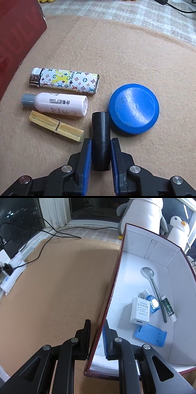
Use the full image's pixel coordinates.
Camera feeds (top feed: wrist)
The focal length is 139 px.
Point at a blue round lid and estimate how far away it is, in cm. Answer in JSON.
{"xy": [134, 109], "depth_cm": 12.4}
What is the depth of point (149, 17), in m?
0.19
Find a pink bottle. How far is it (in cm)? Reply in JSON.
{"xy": [57, 104], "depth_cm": 12.4}
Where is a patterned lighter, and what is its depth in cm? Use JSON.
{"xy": [65, 81], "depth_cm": 14.1}
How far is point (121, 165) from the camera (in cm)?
8.3
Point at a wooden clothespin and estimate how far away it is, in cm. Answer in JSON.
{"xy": [56, 126], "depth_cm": 12.5}
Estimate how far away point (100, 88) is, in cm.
14.7
